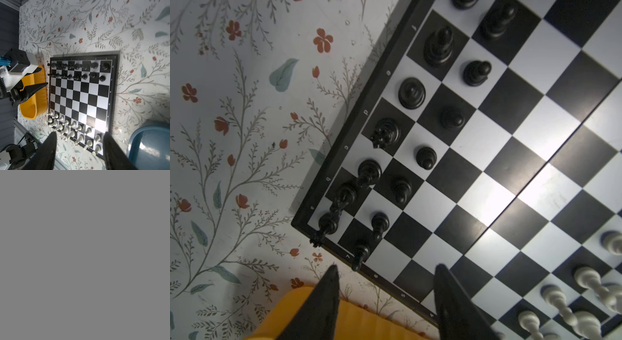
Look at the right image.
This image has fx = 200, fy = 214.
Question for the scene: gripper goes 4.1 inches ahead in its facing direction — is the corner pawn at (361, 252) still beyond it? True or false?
false
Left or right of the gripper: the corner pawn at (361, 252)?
left
